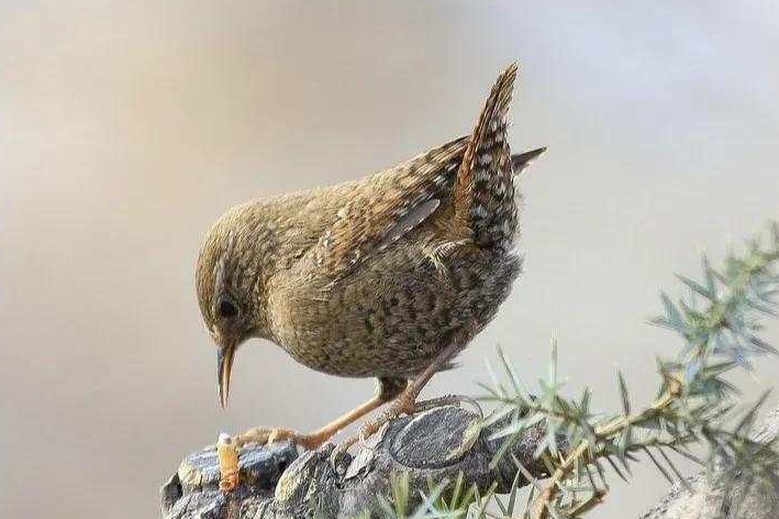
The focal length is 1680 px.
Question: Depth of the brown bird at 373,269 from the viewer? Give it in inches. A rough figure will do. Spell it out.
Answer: Fourteen inches.

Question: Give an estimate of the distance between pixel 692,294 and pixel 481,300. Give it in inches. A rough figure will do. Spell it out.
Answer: Four inches.

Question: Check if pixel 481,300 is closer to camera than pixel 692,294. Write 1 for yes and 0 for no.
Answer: 0

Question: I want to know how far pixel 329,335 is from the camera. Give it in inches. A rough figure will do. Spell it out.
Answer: Fifteen inches.

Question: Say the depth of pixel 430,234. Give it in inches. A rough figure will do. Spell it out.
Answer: Fourteen inches.

